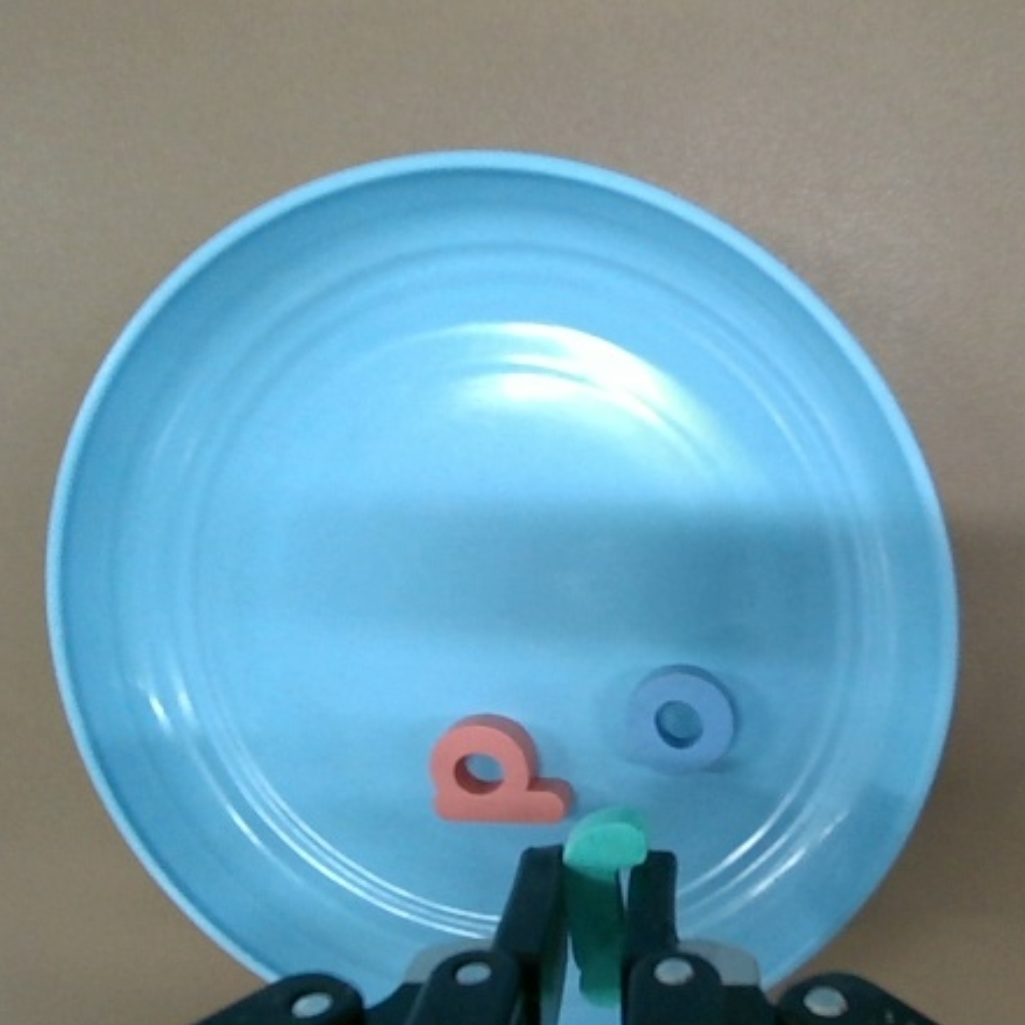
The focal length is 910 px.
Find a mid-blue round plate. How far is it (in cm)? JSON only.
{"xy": [201, 409], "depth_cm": 20.4}
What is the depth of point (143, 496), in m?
0.205
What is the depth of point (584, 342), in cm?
20.0
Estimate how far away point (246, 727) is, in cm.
22.0
